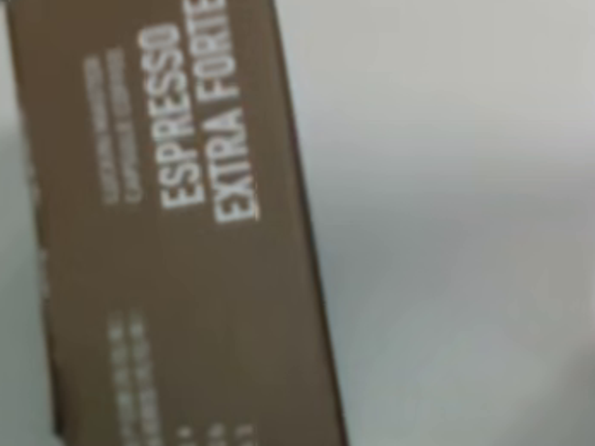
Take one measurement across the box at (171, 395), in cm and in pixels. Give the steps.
Real size ≈ 3.3 cm
Opposite edges: (51, 412), (335, 372)
Size in the image = √((335 − 51)² + (412 − 372)²) = 287 px
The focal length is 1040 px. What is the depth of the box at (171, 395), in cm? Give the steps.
Depth = focal length × real size / size in the image = 1040 × 3.3 / 287 = 12.0 cm
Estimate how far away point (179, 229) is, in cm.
12.1
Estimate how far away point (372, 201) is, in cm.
18.3
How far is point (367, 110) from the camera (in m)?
0.19
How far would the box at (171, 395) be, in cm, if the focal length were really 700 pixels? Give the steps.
Depth = focal length × real size / size in the image = 700 × 3.3 / 287 = 8.0 cm
